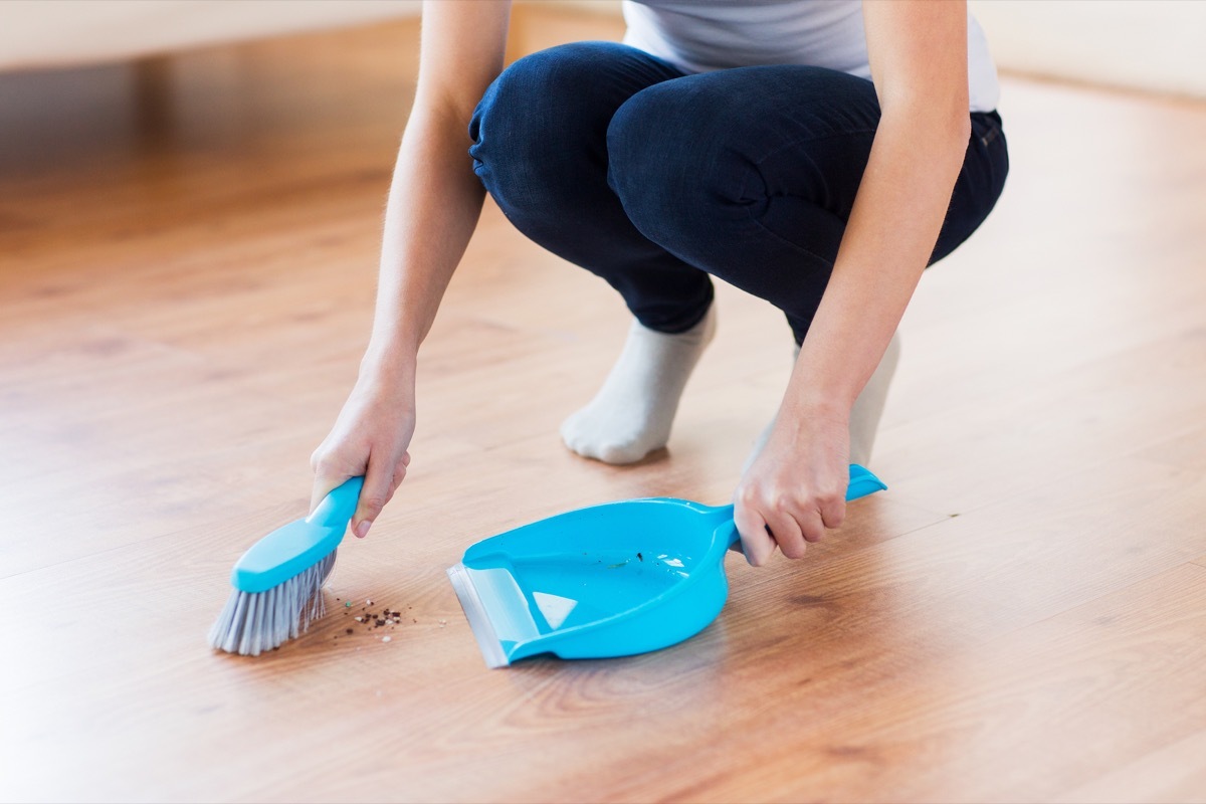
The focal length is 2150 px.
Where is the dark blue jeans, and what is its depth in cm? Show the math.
Location: (697, 173)
Opposite edges: (469, 151), (994, 201)
Span in pixels = √((994 - 469)² + (201 - 151)²) = 527 px
Real span ≈ 41.4 cm
Distance = focal length · real span / span in pixels = 2150 · 41.4 / 527 = 168.9 cm
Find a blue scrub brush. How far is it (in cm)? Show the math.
Location: (284, 578)
Opposite edges: (228, 652), (361, 477)
Span in pixels = √((361 - 228)² + (652 - 477)²) = 220 px
Real span ≈ 15.4 cm
Distance = focal length · real span / span in pixels = 2150 · 15.4 / 220 = 150.5 cm
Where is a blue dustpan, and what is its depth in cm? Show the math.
Location: (604, 578)
Opposite edges: (466, 614), (882, 487)
Span in pixels = √((882 - 466)² + (614 - 487)²) = 435 px
Real span ≈ 31.9 cm
Distance = focal length · real span / span in pixels = 2150 · 31.9 / 435 = 157.7 cm
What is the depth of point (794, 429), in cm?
149.4
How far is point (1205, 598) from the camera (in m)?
1.58
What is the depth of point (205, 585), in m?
1.62
